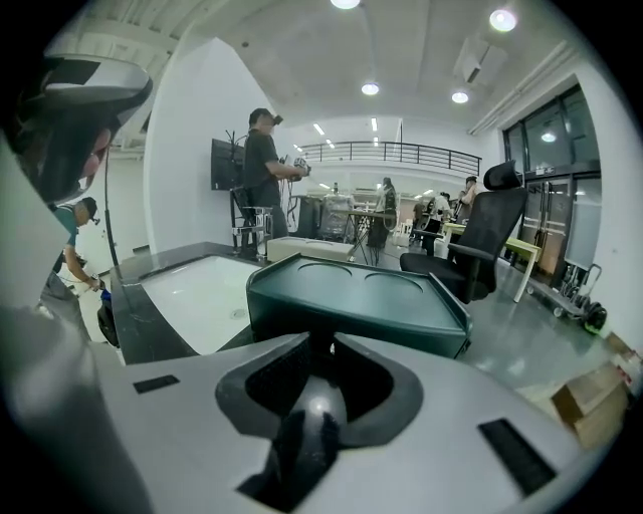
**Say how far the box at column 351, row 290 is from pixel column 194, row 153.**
Best guess: 7.5 feet.

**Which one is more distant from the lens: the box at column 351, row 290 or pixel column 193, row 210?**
Pixel column 193, row 210, I'd say.

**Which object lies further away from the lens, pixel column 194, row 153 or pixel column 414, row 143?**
Pixel column 414, row 143 is the more distant one.

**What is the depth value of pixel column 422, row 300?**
The depth is 0.5 feet.

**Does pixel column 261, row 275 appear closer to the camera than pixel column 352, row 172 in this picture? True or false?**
true

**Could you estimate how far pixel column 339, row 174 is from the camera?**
Roughly 16.1 feet.

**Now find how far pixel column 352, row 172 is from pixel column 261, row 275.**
The distance is about 18.4 feet.

